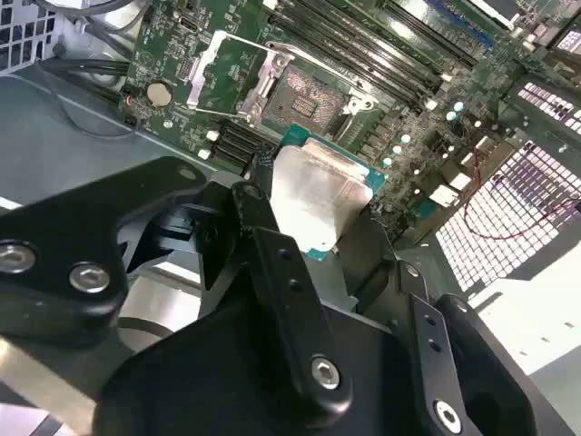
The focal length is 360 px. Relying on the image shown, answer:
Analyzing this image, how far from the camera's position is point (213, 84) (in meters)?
0.303

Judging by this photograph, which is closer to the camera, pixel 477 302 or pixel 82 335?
pixel 82 335

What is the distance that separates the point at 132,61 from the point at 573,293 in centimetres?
53.8

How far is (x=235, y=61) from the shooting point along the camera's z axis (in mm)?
291

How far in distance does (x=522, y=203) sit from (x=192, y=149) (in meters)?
0.279

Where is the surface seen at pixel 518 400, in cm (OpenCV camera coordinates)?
(5.4, 4.3, 8.3)

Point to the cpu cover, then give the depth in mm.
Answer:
(193, 82), 292 mm

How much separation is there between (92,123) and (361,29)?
0.232 meters

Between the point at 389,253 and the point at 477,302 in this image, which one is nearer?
the point at 389,253

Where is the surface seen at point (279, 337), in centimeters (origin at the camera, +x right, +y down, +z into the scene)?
(-0.2, 2.2, 6.5)

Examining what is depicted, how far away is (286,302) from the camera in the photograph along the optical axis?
0.234ft

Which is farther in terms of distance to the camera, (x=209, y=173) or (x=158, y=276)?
(x=209, y=173)

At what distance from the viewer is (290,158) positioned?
138 millimetres

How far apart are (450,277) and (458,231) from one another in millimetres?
44

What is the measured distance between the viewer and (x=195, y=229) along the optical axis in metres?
0.105

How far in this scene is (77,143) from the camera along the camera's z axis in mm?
274

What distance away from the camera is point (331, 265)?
328 millimetres

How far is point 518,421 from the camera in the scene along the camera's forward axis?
0.080 metres
